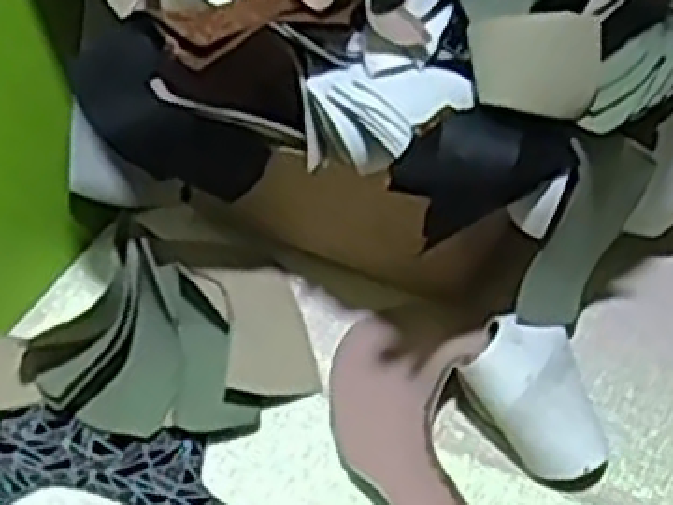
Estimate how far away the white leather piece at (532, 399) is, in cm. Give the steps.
Opposite edges: (499, 316), (561, 485)
Actual span ≈ 10.1 cm
Apparent span = √((561 − 499)² + (485 − 316)²) = 180 px
Focal length ≈ 1170 px
Depth = focal length × actual span / apparent span = 1170 × 10.1 / 180 = 65.7 cm
